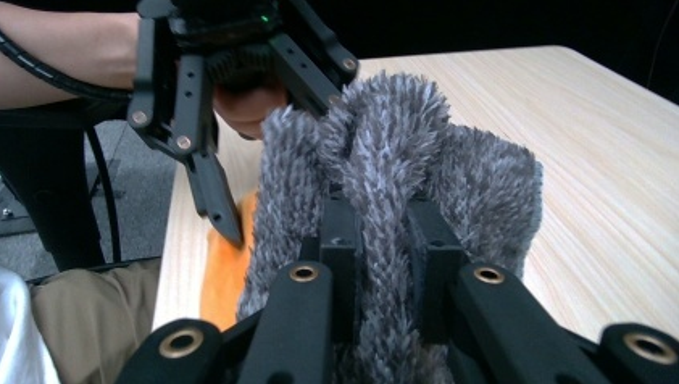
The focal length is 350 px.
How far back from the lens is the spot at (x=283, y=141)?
3.4 inches
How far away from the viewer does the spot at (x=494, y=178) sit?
3.5 inches
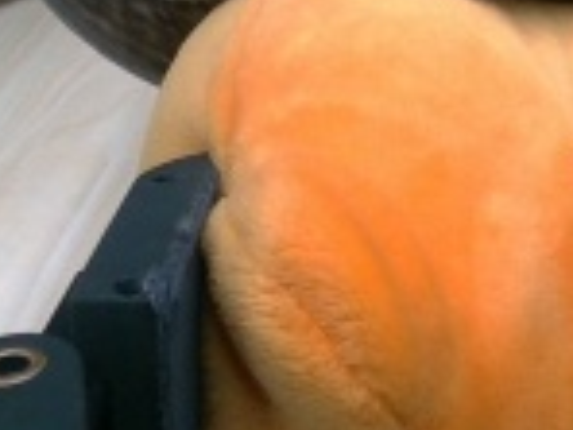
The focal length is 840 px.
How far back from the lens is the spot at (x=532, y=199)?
3.5 inches
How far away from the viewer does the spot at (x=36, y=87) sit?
11.3 inches
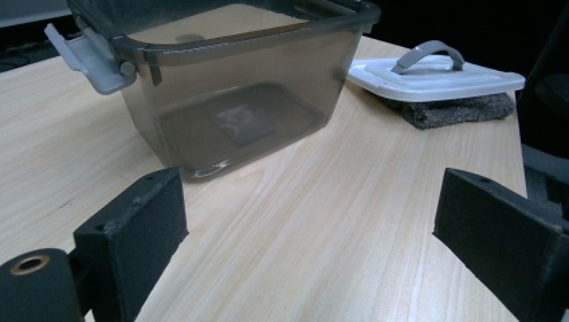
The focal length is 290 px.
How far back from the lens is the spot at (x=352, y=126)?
13.8 inches
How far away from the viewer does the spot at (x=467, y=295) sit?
8.1 inches
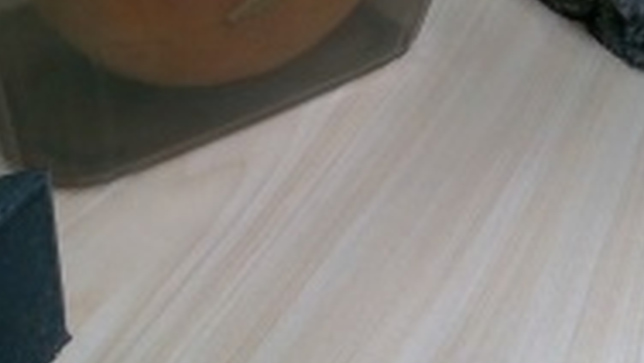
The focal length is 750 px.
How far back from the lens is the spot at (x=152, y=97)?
9.9 inches
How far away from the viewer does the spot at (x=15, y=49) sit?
8.4 inches
